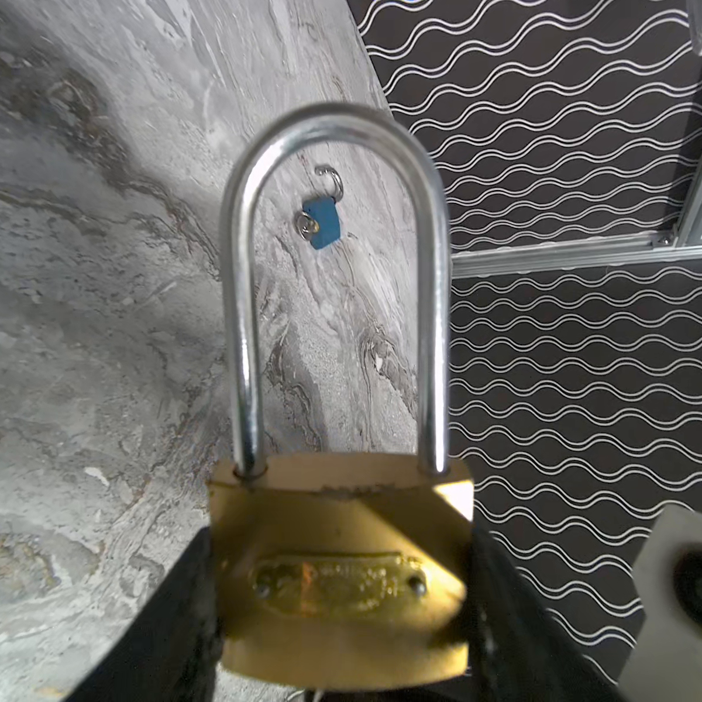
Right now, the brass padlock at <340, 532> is 2.4 centimeters from the gripper tips.
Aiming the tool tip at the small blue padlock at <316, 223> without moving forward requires 2.3 centimeters left and 1.2 centimeters up.
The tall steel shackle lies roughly 8.9 centimeters from the fingertips.
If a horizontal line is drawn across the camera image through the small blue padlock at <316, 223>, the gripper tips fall below it.
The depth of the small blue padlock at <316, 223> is 33.7 centimeters.
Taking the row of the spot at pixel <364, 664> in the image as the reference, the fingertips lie above it.
